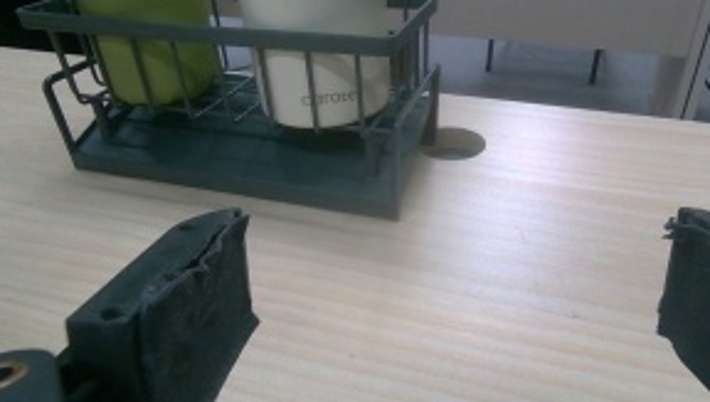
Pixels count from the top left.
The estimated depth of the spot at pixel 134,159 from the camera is 35.7 centimeters.
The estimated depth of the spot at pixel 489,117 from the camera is 40.7 centimeters.
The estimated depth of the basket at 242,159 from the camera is 33.8 centimeters.
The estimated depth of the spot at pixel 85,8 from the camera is 31.6 centimeters.
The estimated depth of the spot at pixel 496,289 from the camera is 25.1 centimeters.
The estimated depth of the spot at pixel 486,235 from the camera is 28.6 centimeters.
